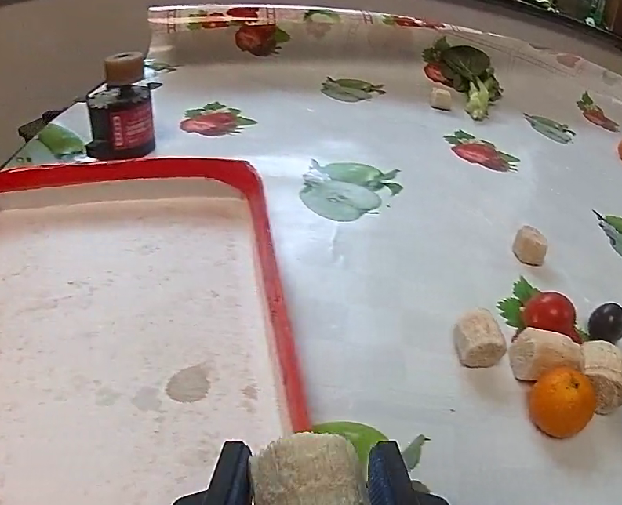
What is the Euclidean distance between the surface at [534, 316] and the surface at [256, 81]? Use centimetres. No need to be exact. 46 centimetres
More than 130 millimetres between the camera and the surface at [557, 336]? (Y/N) Y
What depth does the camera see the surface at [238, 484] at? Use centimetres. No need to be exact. 9 centimetres
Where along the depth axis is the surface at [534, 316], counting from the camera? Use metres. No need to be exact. 0.26 metres
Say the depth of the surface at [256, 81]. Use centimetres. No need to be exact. 59 centimetres
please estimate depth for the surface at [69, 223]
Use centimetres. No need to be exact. 31 centimetres
